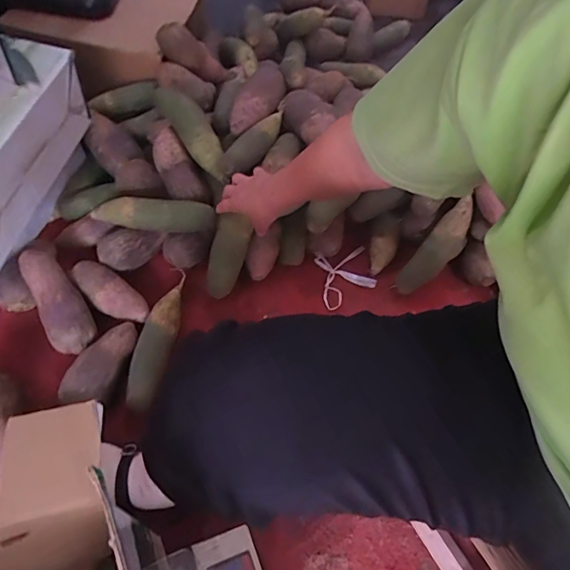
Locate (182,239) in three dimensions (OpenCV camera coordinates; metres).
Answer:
(-0.182, -0.081, 0.764)

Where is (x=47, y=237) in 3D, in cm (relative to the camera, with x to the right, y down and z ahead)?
(-45.4, -9.1, 82.6)

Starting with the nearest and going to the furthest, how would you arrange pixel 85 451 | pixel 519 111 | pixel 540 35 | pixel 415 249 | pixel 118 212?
pixel 540 35, pixel 519 111, pixel 85 451, pixel 118 212, pixel 415 249

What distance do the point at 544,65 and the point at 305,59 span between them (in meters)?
1.078

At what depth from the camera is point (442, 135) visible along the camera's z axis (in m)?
0.307

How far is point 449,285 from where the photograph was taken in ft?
2.730

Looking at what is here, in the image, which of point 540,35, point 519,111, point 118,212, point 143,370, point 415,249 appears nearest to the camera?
point 540,35

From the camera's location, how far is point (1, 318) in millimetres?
724

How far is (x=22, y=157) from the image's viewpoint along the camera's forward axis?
64.5 cm

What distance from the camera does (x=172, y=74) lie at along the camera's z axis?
0.857 metres

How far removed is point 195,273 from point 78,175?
1.147 ft

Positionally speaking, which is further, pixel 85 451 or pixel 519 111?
pixel 85 451

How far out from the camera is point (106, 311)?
73.0cm

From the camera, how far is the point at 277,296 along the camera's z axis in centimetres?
81.1

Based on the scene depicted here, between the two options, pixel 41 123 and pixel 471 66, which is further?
pixel 41 123

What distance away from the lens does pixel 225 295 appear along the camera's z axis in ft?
2.557

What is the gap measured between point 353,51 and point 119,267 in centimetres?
91.3

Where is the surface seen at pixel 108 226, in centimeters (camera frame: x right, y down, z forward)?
(-31.8, -10.6, 78.0)

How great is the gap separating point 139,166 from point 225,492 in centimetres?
67.6

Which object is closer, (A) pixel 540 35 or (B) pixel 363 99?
(A) pixel 540 35

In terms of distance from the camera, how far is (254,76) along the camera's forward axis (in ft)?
2.832

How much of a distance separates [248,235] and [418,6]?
1.114 metres

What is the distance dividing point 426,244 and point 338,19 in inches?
32.50
